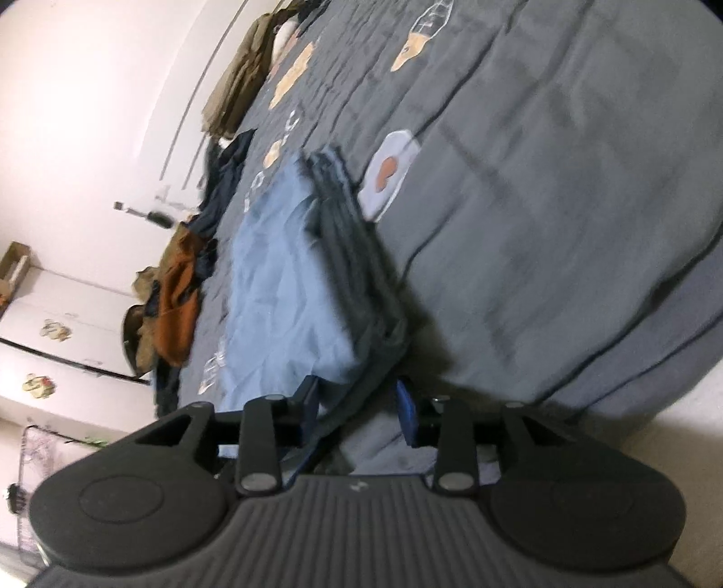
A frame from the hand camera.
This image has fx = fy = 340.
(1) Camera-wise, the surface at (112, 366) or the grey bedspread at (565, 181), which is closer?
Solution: The grey bedspread at (565, 181).
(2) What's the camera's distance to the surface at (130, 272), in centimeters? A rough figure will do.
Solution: 214 centimeters.
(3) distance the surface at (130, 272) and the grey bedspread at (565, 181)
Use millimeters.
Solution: 2748 millimeters.
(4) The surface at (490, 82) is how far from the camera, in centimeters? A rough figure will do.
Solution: 14 centimeters.
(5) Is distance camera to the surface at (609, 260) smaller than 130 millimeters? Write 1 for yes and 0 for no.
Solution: 1
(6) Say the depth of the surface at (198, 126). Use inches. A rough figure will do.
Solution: 59 inches.
